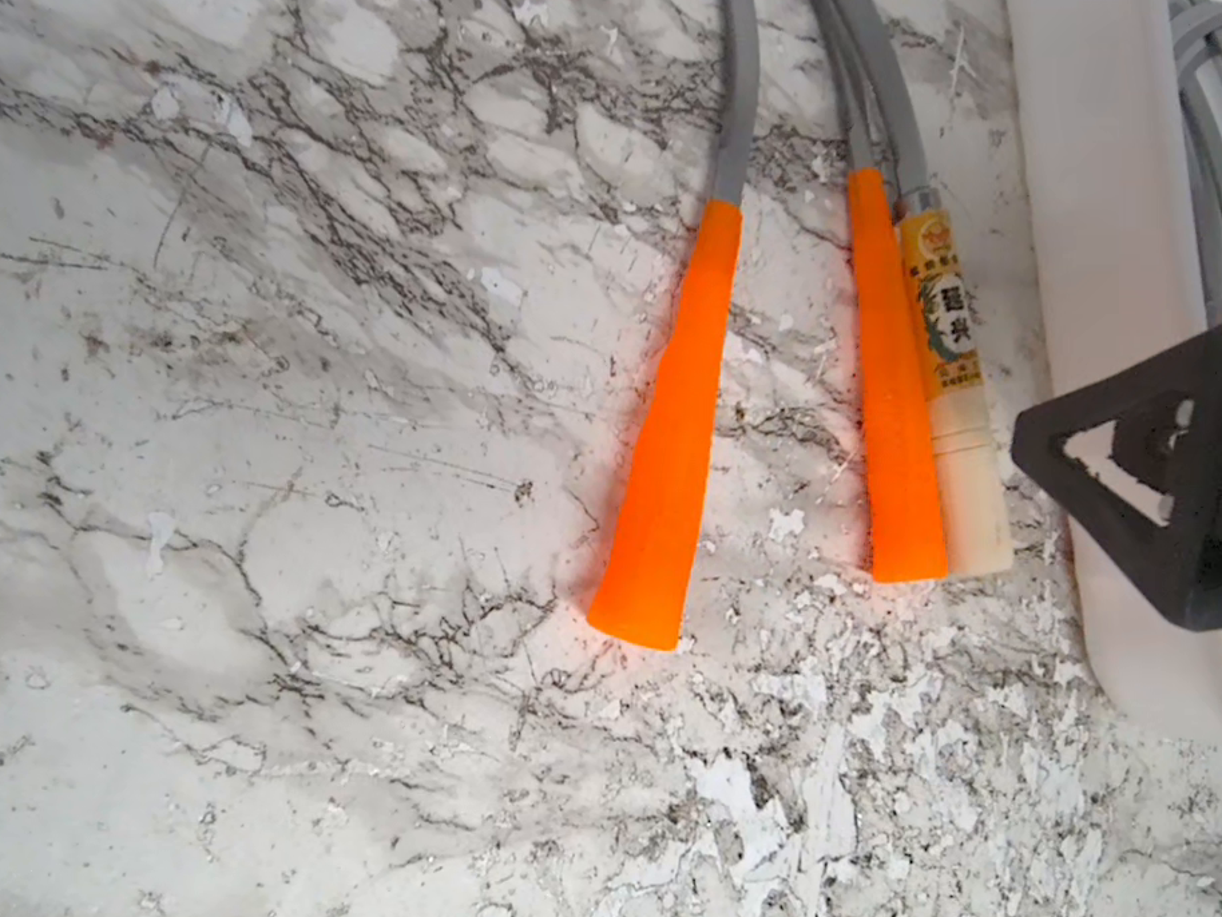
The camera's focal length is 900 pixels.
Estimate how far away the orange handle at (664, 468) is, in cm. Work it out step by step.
True size ≈ 14.5 cm
Endpoints: (630, 642), (718, 200)
Size in pixels = √((718 - 630)² + (642 - 200)²) = 451 px
Depth = focal length × true size / size in pixels = 900 × 14.5 / 451 = 28.9 cm
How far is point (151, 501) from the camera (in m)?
0.242
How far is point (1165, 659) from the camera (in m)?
0.329
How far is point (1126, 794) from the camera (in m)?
0.381
